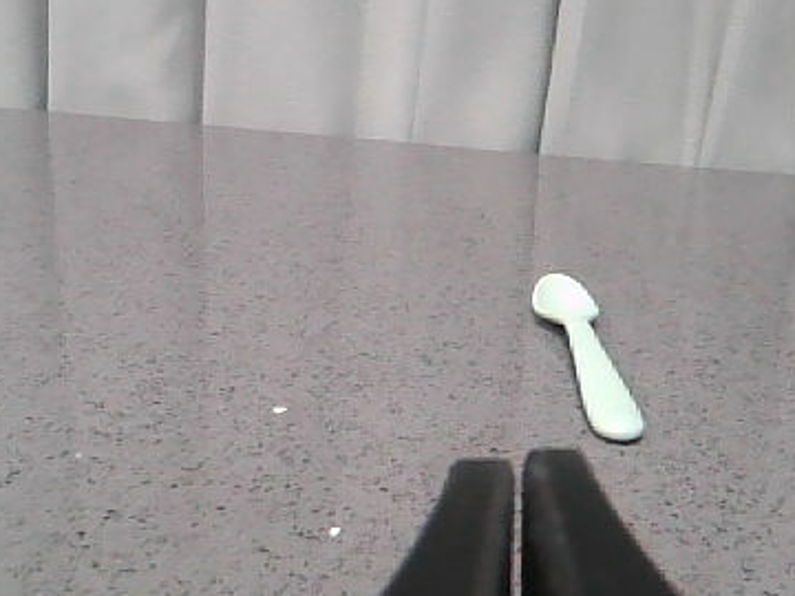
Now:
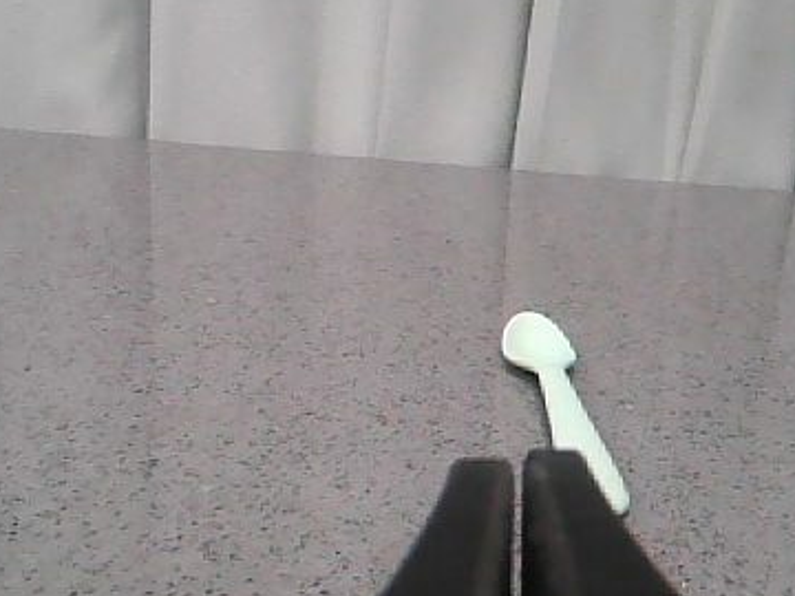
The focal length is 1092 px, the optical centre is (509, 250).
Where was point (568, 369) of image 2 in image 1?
[592, 322]
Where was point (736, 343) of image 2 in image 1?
[745, 305]
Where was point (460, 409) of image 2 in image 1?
[495, 353]
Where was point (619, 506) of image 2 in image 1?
[634, 432]
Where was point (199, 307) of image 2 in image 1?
[261, 267]
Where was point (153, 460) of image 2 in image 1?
[231, 387]
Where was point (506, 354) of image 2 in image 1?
[536, 309]
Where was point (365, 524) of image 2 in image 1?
[416, 439]
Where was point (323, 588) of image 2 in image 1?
[382, 486]
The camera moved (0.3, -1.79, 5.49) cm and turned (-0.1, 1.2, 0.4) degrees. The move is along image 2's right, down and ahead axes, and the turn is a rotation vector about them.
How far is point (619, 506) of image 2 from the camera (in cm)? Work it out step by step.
Same point in image 1: (634, 432)
Lens distortion: small
With the camera's turn undone = (634, 432) rotated by (0.1, -1.2, -0.4) degrees = (612, 429)
Disparity in y = 429 - 506 = -77 px
Pixels from centre = 429 - 250 = 179 px
Depth = (focal length * move down - pixels from centre * move ahead) / disparity = (1092 * (-1.79) - 179 * 5.49) / (-77) = (-1954.68 - 982.71) / (-77) = -2937.39 / (-77) = 38.1 cm
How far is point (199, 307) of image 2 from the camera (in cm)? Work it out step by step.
Same point in image 1: (261, 267)
Lens distortion: small
With the camera's turn undone = (261, 267) rotated by (0.1, -1.2, -0.4) degrees = (237, 267)
Disparity in y = 267 - 307 = -40 px
Pixels from centre = 267 - 250 = 17 px
Depth = (focal length * move down - pixels from centre * move ahead) / disparity = (1092 * (-1.79) - 17 * 5.49) / (-40) = (-1954.68 - 93.33) / (-40) = -2048.01 / (-40) = 51.2 cm
